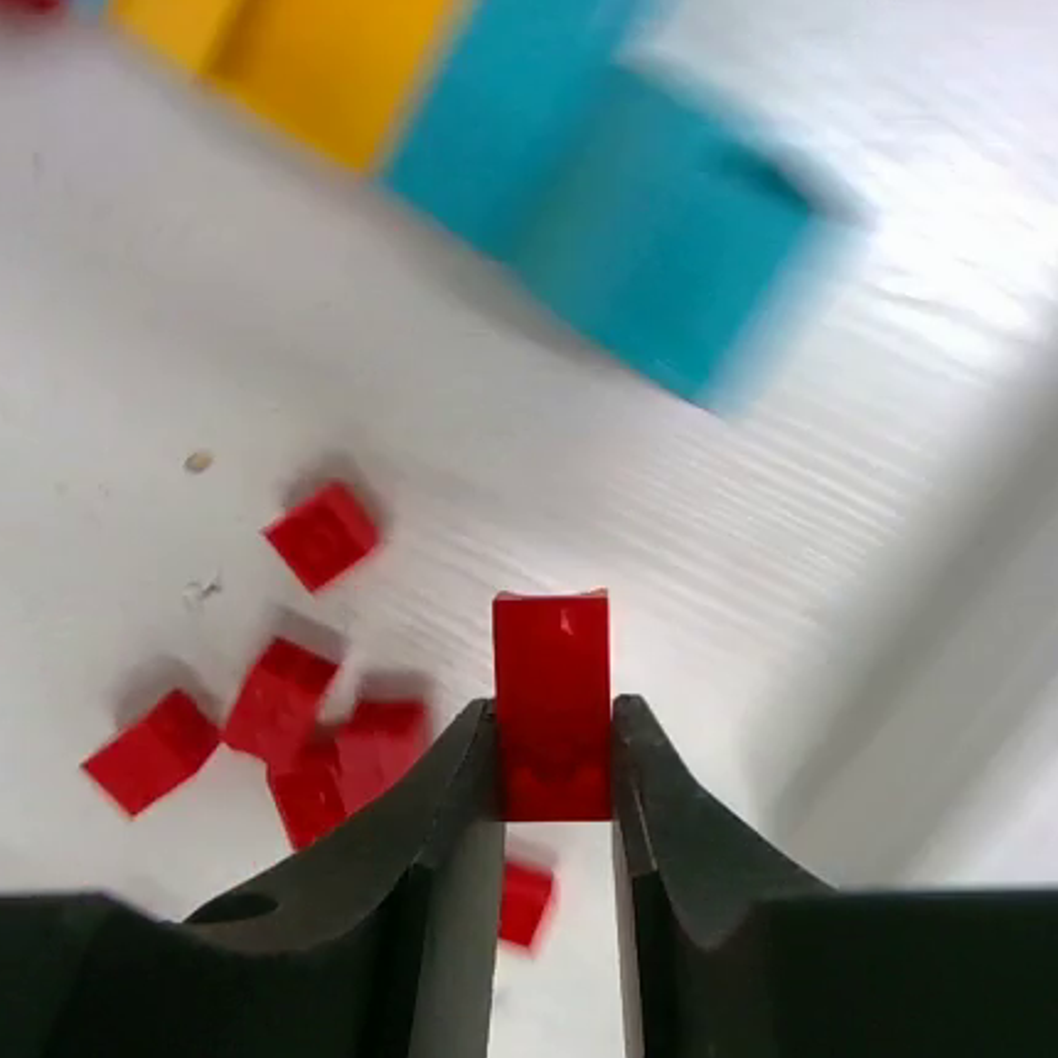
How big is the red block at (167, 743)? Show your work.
Actual span ~ 2.3 cm
Edges: (108, 793), (203, 715)
Span in pixels = sqrt((203 - 108)**2 + (793 - 715)**2) = 123 px
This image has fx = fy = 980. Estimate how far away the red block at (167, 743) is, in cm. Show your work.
Distance from the camera = focal length * actual span / span in pixels = 980 * 2.3 / 123 = 18.3 cm
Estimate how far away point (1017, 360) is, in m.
0.17
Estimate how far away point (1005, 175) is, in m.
0.16
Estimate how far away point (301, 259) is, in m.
0.17
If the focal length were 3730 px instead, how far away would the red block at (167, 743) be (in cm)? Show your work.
Distance from the camera = focal length * actual span / span in pixels = 3730 * 2.3 / 123 = 69.7 cm
